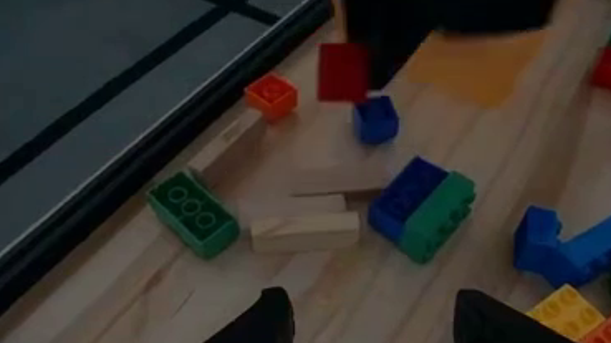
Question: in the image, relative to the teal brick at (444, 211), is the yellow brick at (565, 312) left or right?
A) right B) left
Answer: A

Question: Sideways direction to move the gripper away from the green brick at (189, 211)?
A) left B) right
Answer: B

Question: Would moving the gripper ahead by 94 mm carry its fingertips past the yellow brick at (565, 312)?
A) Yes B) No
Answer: B

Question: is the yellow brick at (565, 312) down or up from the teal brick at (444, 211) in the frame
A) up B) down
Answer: B

